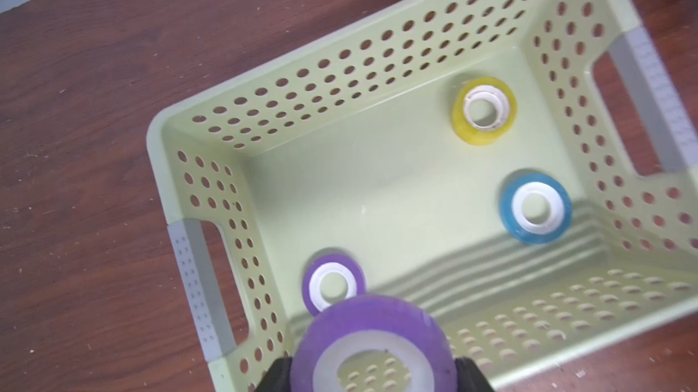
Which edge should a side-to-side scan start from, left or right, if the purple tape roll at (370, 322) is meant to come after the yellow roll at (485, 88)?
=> Right.
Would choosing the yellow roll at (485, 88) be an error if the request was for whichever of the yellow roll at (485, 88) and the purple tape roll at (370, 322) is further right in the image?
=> No.
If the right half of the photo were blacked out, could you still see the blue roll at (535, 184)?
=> No.
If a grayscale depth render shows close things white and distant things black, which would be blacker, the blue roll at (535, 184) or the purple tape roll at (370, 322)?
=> The blue roll.
